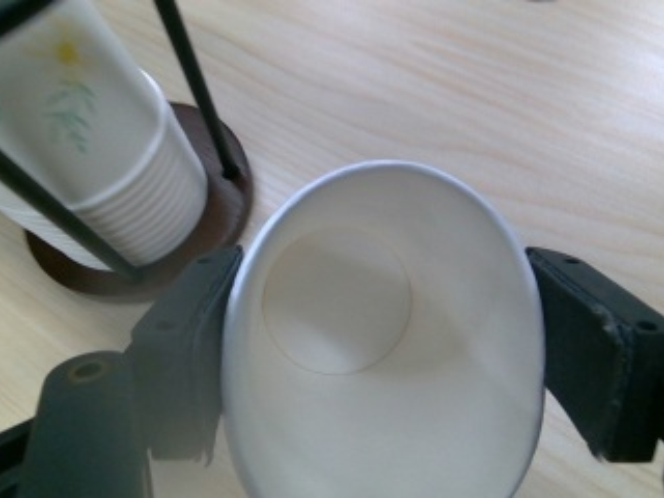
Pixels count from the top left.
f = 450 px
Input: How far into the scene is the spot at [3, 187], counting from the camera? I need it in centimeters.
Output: It's 14.2 centimeters away.
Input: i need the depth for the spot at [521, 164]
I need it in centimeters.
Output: 22.1 centimeters or so.
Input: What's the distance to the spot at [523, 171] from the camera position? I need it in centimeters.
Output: About 22.0 centimeters from the camera.
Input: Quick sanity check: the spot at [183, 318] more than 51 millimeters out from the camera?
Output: yes
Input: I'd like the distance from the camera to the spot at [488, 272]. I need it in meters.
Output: Roughly 0.096 meters from the viewpoint.
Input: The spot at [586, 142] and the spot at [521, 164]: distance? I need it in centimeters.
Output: They're about 3.7 centimeters apart.
